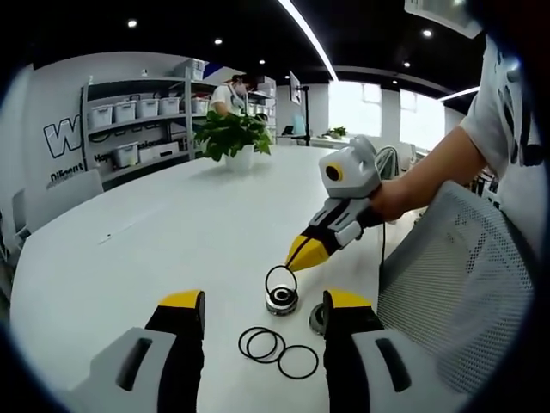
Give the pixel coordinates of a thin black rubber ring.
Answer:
[279, 278]

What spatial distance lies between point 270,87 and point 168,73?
8.228 feet

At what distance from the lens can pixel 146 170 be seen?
223.1 centimetres

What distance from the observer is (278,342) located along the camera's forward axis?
169mm

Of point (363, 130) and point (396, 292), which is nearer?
point (396, 292)

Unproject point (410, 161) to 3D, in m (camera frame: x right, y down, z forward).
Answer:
(3.838, -1.307, 3.811)

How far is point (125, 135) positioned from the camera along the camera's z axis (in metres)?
1.801

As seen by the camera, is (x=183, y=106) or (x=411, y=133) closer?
(x=183, y=106)

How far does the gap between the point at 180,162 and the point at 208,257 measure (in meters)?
2.902

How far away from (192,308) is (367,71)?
5520mm

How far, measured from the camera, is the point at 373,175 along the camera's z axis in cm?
21.1

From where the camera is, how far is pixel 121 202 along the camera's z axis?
0.548 meters

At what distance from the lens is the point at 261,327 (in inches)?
7.30

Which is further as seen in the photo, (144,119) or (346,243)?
(144,119)

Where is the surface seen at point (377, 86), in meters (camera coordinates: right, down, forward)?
(3.084, -3.533, 3.700)

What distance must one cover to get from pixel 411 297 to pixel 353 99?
566.2 centimetres

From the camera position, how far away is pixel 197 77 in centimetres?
204.8

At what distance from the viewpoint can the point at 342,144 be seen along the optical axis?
296.7cm

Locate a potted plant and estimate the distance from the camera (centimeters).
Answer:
(229, 138), 76.1 centimeters
